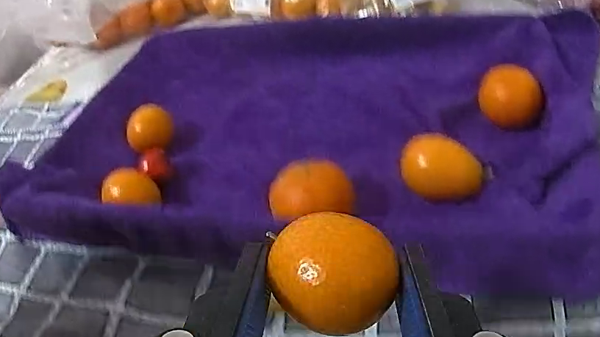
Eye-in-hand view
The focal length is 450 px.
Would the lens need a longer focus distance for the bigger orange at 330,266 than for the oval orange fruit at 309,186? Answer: No
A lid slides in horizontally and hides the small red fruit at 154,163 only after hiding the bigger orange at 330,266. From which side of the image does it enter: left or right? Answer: Right
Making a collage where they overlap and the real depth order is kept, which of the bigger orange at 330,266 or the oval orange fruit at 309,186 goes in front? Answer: The bigger orange
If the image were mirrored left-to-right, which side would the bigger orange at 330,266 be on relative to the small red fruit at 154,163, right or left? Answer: Left
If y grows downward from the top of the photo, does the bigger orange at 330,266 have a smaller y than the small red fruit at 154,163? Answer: No
